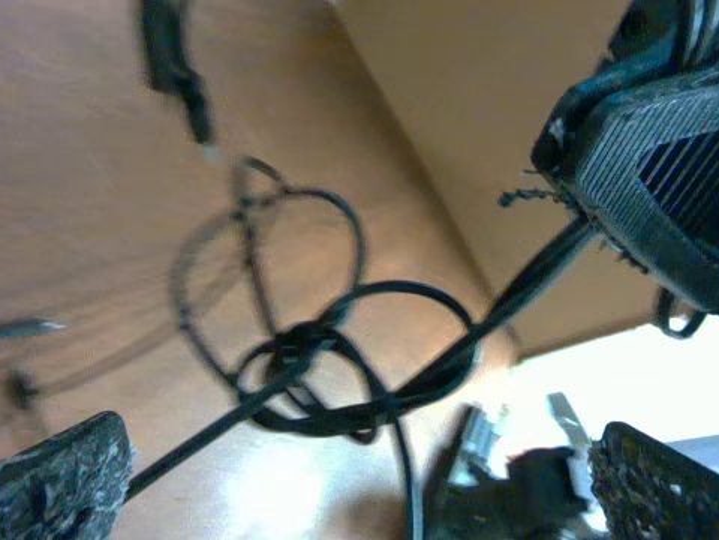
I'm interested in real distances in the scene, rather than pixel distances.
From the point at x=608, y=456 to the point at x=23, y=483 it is 10 centimetres.
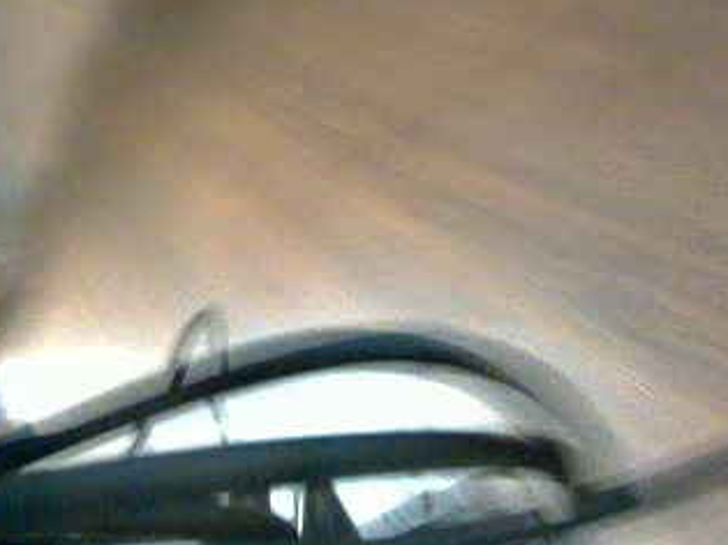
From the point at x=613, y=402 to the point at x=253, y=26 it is 39 centimetres.
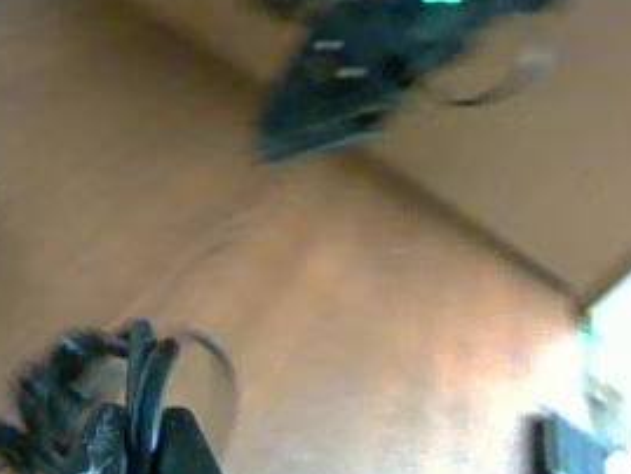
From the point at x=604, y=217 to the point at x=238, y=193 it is 49 centimetres.
